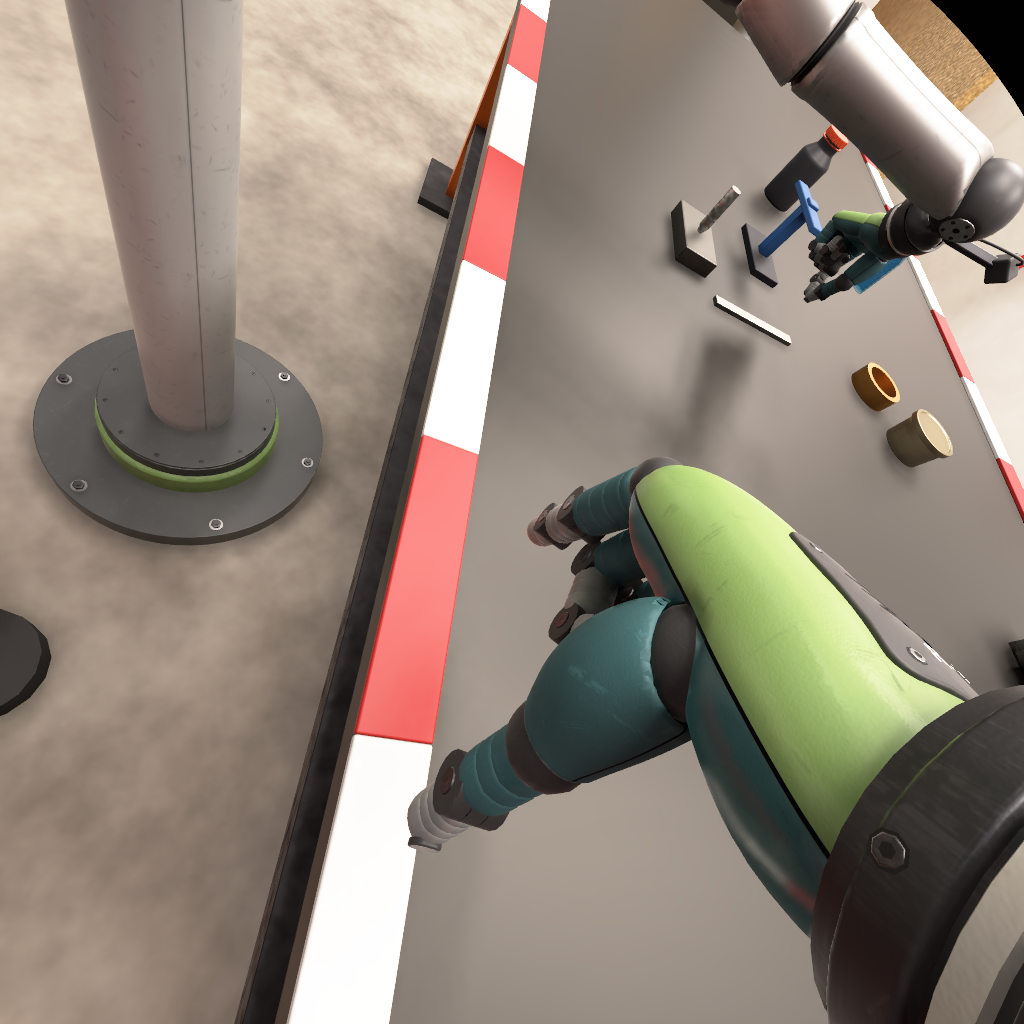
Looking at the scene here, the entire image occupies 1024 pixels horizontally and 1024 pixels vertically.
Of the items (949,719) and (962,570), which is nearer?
(949,719)

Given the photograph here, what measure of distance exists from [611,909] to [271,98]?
7.662 ft

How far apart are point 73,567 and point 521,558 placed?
1.01 m

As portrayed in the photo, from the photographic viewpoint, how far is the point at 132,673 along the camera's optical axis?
94.6 cm

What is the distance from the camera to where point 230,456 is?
1.05 meters

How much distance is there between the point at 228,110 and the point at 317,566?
85.0 centimetres

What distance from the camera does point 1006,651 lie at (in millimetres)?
737

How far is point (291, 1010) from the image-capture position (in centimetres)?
24.5

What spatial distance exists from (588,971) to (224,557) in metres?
1.04

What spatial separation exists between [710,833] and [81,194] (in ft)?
6.04

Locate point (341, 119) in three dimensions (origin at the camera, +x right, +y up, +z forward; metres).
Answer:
(-0.618, 1.423, 1.842)

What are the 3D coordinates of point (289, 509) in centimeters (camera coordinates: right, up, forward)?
(-51.9, 0.6, 118.5)

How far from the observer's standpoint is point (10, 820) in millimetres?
804

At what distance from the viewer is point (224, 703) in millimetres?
992

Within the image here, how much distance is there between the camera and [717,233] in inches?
33.79

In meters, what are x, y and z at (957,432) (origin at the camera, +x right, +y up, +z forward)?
(0.884, 0.158, 1.008)

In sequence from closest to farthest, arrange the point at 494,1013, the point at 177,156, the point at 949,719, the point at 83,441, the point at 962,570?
1. the point at 949,719
2. the point at 494,1013
3. the point at 177,156
4. the point at 962,570
5. the point at 83,441

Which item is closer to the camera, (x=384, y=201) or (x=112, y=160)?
(x=112, y=160)

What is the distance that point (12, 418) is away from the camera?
101.9 centimetres

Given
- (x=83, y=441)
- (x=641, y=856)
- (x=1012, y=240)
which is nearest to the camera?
(x=641, y=856)

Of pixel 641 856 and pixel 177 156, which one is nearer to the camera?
pixel 641 856

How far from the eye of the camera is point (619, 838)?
36.1 cm

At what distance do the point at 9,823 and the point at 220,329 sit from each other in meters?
0.85
